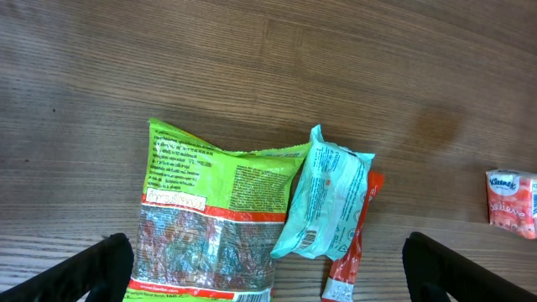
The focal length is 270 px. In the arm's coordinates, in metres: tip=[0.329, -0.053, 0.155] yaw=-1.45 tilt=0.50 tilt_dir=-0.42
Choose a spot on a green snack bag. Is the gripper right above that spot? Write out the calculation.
Green snack bag: pixel (215, 196)
Where the gripper would land: (224, 185)
Offset right in the image ≈ -0.007 m
Offset up in the image ≈ -0.009 m
Image right, in the arm's axes = (cos(yaw), sin(yaw)) = (cos(-1.45), sin(-1.45)) = (0.121, -0.993)
Image up, in the arm's axes = (-sin(yaw), cos(yaw)) = (0.993, 0.121)
Move = offset right * image right + offset up * image up = -0.007 * (0.121, -0.993) + (-0.009) * (0.993, 0.121) = (-0.010, 0.006) m
Goal = tip + move = (0.329, -0.053) + (-0.010, 0.006) = (0.319, -0.047) m
Length of the move = sqrt((-0.010)^2 + 0.006^2) = 0.012 m
Lined up (within 0.02 m)? 0.012 < 0.02, so yes
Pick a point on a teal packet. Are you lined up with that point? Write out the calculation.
Teal packet: pixel (317, 234)
Where the gripper would land: (224, 185)
Offset right in the image ≈ 0.084 m
Offset up in the image ≈ -0.046 m
Image right, in the arm's axes = (cos(yaw), sin(yaw)) = (cos(-1.45), sin(-1.45)) = (0.121, -0.993)
Image up, in the arm's axes = (-sin(yaw), cos(yaw)) = (0.993, 0.121)
Move = offset right * image right + offset up * image up = 0.084 * (0.121, -0.993) + (-0.046) * (0.993, 0.121) = (-0.036, -0.089) m
Goal = tip + move = (0.329, -0.053) + (-0.036, -0.089) = (0.293, -0.142) m
Length of the move = sqrt((-0.036)^2 + (-0.089)^2) = 0.096 m
Lined up (within 0.02 m)? 0.096 >= 0.02, so no
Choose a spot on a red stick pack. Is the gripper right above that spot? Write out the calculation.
Red stick pack: pixel (344, 271)
Where the gripper would land: (224, 185)
Offset right in the image ≈ 0.126 m
Offset up in the image ≈ -0.097 m
Image right, in the arm's axes = (cos(yaw), sin(yaw)) = (cos(-1.45), sin(-1.45)) = (0.121, -0.993)
Image up, in the arm's axes = (-sin(yaw), cos(yaw)) = (0.993, 0.121)
Move = offset right * image right + offset up * image up = 0.126 * (0.121, -0.993) + (-0.097) * (0.993, 0.121) = (-0.081, -0.137) m
Goal = tip + move = (0.329, -0.053) + (-0.081, -0.137) = (0.248, -0.190) m
Length of the move = sqrt((-0.081)^2 + (-0.137)^2) = 0.159 m
Lined up (within 0.02 m)? 0.159 >= 0.02, so no
